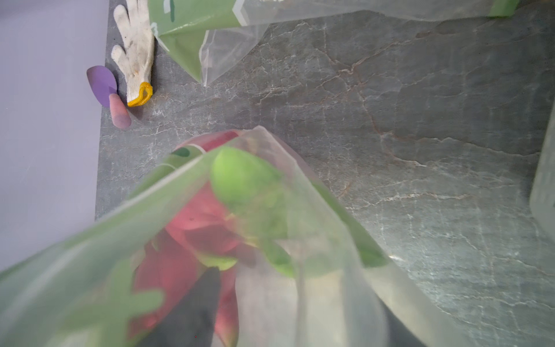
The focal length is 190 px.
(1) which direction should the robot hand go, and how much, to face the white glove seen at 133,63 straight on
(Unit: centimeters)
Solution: 26.1 centimetres left / 9.0 centimetres up
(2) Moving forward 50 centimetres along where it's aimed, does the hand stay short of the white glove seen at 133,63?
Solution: no
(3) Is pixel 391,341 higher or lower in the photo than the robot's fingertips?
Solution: lower
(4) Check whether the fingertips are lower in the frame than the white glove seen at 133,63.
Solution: yes
